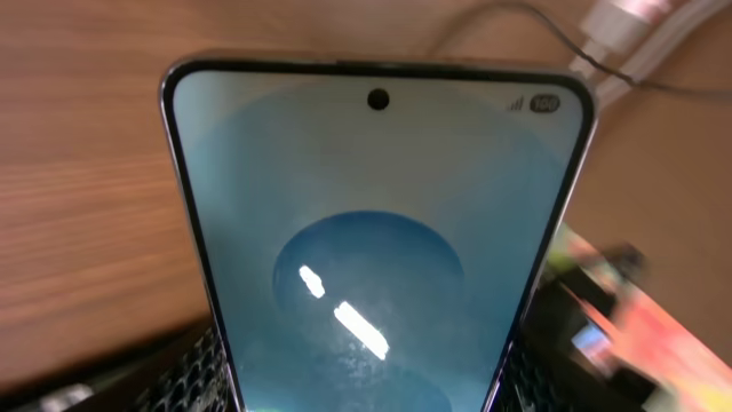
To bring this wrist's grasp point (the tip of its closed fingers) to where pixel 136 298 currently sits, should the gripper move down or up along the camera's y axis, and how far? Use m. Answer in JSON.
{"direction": "down", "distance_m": 0.034}

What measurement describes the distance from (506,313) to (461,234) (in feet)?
0.080

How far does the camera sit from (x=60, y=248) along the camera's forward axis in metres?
0.208

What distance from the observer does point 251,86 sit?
6.2cm

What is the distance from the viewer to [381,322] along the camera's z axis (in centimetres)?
8.7

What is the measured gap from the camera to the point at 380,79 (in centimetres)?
6.1

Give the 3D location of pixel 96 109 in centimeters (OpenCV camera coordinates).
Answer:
(-12.2, -4.4, 16.6)

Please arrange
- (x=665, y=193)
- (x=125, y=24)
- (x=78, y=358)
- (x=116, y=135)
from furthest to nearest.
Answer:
(x=665, y=193)
(x=78, y=358)
(x=116, y=135)
(x=125, y=24)

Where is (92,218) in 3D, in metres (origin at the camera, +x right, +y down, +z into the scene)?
(-0.153, 0.006, 0.205)

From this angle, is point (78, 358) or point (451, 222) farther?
point (78, 358)

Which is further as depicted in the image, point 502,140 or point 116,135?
point 116,135

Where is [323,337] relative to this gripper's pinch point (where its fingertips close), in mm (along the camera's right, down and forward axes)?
(-9, -3, -6)

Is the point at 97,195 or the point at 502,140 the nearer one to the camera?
the point at 502,140

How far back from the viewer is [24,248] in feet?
0.646

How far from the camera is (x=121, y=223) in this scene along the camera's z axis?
0.219 metres

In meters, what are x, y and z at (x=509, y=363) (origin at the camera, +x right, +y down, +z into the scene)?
(0.034, 0.037, 0.088)

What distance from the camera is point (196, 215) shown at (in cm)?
7.4

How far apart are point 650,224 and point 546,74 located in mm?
845

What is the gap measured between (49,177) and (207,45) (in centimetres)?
10.0

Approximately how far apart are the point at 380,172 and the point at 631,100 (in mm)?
616

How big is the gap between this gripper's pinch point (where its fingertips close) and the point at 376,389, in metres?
0.015

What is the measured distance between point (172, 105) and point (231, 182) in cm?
1.7

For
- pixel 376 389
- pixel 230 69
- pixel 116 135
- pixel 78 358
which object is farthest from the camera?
pixel 78 358

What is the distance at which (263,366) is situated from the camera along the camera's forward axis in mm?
92

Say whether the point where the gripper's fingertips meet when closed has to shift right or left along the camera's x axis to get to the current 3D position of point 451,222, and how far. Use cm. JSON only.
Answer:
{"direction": "right", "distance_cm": 1.8}

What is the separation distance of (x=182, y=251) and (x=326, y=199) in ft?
0.756

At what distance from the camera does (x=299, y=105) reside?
64 millimetres
